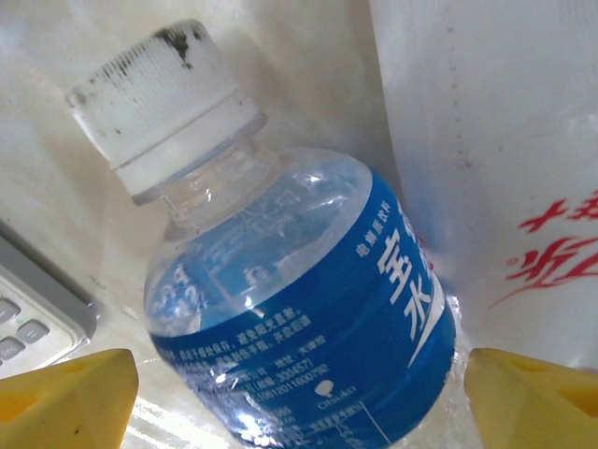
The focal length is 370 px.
If the robot clears objects from left to right in the image, which does it pick first, the grey calculator or the white cap seen at (164,105)?
Answer: The grey calculator
If the arm carries something sideways from the grey calculator to the white cap seen at (164,105), which direction does it move across the picture, right or left?
Answer: Right
Comparing closeness to the camera, which of these claims is a mistake: the grey calculator is nearer or the white cap seen at (164,105) is nearer?
Answer: The grey calculator is nearer
